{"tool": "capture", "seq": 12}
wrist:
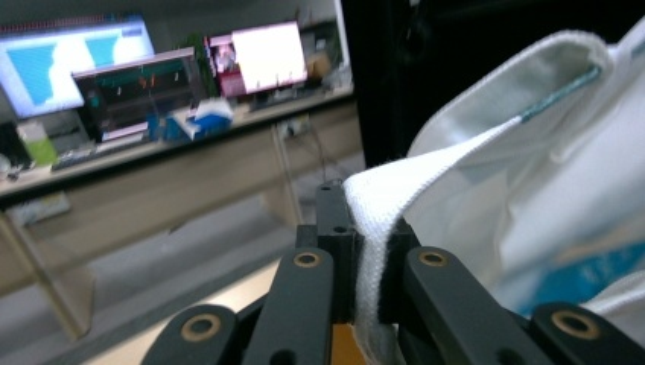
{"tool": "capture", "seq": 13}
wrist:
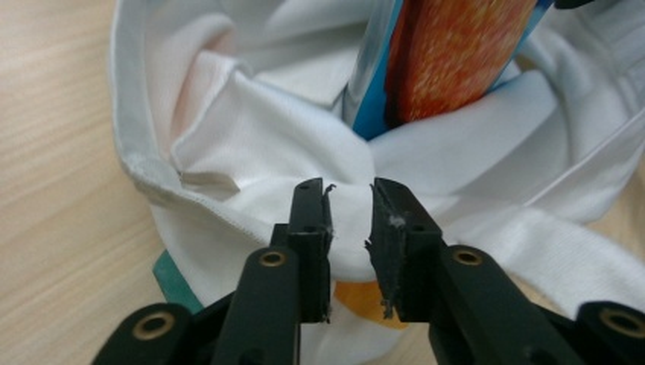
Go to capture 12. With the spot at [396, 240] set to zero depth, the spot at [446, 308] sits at -0.02 m.
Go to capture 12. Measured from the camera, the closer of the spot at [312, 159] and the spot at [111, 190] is the spot at [111, 190].
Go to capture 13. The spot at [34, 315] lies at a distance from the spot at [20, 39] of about 0.17 m.
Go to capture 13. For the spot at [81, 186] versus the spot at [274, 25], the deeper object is the spot at [274, 25].
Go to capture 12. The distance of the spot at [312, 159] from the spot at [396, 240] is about 1.92 m.
